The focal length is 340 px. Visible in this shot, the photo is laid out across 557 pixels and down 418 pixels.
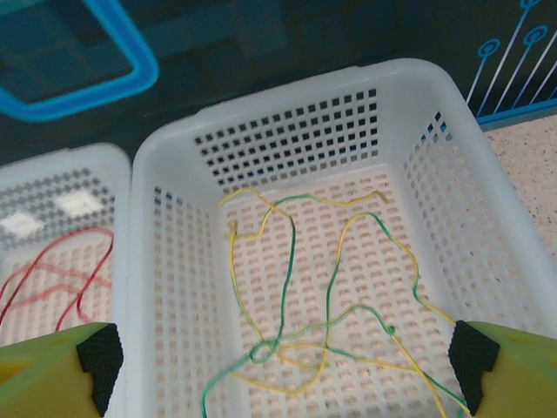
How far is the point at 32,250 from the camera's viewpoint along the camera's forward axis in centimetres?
39.2

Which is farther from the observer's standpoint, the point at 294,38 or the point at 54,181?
the point at 54,181

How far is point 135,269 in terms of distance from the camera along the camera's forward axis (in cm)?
24.7

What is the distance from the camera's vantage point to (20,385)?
0.205 feet

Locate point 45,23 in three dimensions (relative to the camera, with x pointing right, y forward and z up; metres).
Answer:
(-0.146, 0.211, 0.118)

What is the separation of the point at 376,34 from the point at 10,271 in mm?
457

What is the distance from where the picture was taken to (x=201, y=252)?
0.32 metres

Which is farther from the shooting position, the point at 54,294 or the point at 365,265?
the point at 54,294

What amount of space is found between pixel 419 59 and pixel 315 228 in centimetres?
17.0

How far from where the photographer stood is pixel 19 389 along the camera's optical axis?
0.06 meters

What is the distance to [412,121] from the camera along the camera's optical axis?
28.8 cm

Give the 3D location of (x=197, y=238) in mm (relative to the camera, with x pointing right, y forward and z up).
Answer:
(-78, 322, -24)

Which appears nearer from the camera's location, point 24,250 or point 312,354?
point 312,354

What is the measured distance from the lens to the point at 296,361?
0.29 metres

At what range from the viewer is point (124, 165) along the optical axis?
29.0cm

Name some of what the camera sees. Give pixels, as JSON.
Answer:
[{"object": "pale yellow cables", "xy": [232, 254]}, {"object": "green cables", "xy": [290, 262]}]

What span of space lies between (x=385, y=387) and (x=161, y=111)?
0.966 ft

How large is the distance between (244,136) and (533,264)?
231 mm
